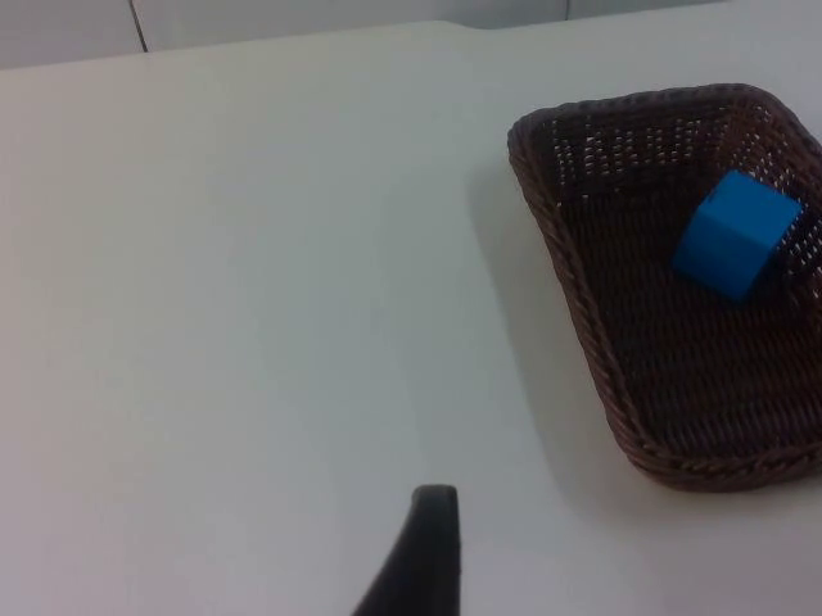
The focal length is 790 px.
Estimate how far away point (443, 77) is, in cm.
68.6
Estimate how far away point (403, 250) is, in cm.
54.9
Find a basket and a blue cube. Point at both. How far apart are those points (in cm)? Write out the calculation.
Basket: at (565, 257), depth ≈ 45.5 cm
Blue cube: at (735, 234), depth ≈ 46.8 cm
Difference across the image ≈ 10.3 cm
Depth difference = 46.8 - 45.5 = 1.3 cm
Total distance = √(difference across the image² + depth difference²) = √(10.3² + 1.3²) = 10.4 cm
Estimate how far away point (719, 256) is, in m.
0.485
